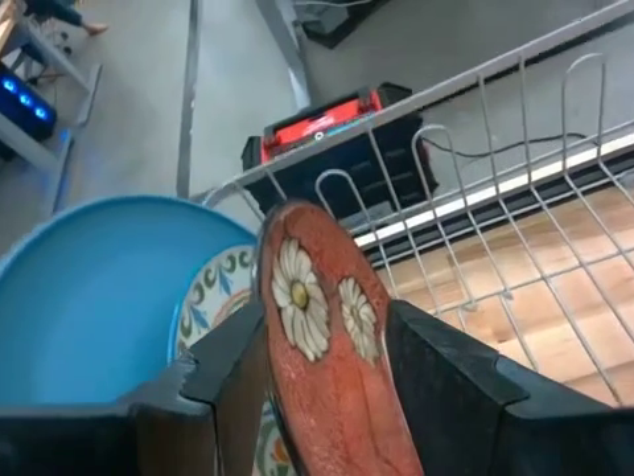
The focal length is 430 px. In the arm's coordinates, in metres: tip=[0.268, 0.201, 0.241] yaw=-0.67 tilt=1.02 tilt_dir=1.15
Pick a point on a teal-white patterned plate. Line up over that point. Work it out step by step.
Teal-white patterned plate: at (213, 291)
Going straight down, the gripper lands at: (440, 464)
Offset right in the image: about -0.094 m
Offset up in the image: about 0.074 m
Image right, in the arm's axes = (cos(yaw), sin(yaw)) = (cos(-0.67), sin(-0.67)) = (0.784, -0.621)
Image up, in the arm's axes = (-sin(yaw), cos(yaw)) = (0.621, 0.784)
Move = offset right * image right + offset up * image up = -0.094 * (0.784, -0.621) + 0.074 * (0.621, 0.784) = (-0.028, 0.116) m
Target = tip + move = (0.268, 0.201) + (-0.028, 0.116) = (0.240, 0.317) m
Length of the move = sqrt((-0.028)^2 + 0.116^2) = 0.119 m
Lined up already (within 0.02 m)? 0.119 >= 0.02, so no
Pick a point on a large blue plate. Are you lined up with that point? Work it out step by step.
Large blue plate: at (87, 304)
Going straight down, the gripper lands at: (440, 464)
Offset right in the image: about -0.137 m
Offset up in the image: about 0.051 m
Image right, in the arm's axes = (cos(yaw), sin(yaw)) = (cos(-0.67), sin(-0.67)) = (0.784, -0.621)
Image up, in the arm's axes = (-sin(yaw), cos(yaw)) = (0.621, 0.784)
Move = offset right * image right + offset up * image up = -0.137 * (0.784, -0.621) + 0.051 * (0.621, 0.784) = (-0.076, 0.125) m
Target = tip + move = (0.268, 0.201) + (-0.076, 0.125) = (0.192, 0.326) m
Length of the move = sqrt((-0.076)^2 + 0.125^2) = 0.146 m
Lined up (within 0.02 m)? 0.146 >= 0.02, so no
